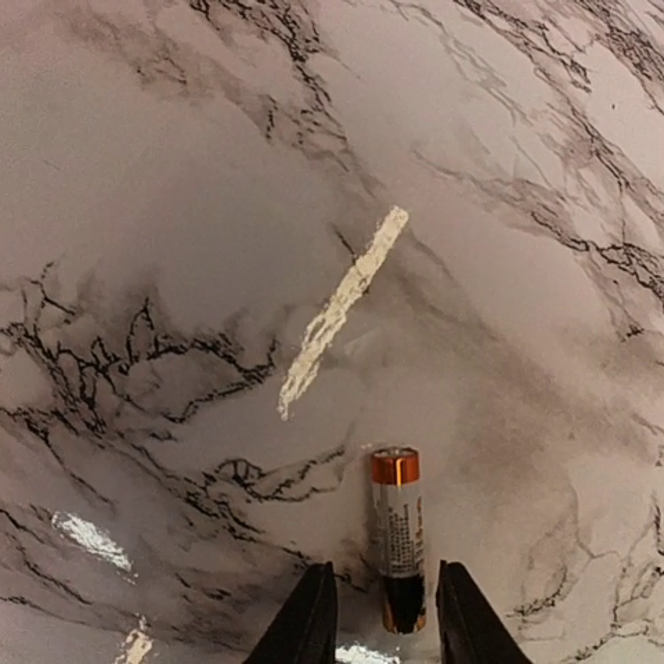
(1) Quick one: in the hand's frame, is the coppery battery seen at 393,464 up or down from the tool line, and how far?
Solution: Up: 0.023 m
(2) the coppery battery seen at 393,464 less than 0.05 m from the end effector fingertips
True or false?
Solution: True
